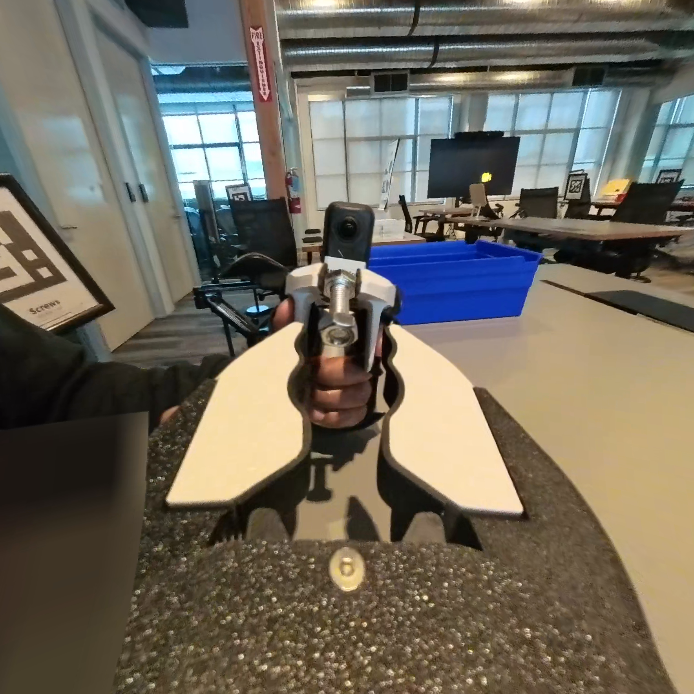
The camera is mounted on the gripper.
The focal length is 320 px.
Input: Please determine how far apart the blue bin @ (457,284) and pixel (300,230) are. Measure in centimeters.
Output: 427.2 cm
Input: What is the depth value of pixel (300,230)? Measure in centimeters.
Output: 439.3 cm
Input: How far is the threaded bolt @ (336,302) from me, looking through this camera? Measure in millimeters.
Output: 152 mm
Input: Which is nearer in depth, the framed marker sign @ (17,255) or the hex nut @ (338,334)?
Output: the hex nut
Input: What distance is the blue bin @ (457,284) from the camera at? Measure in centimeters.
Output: 49.1 cm
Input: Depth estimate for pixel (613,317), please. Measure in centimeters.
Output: 51.1 cm
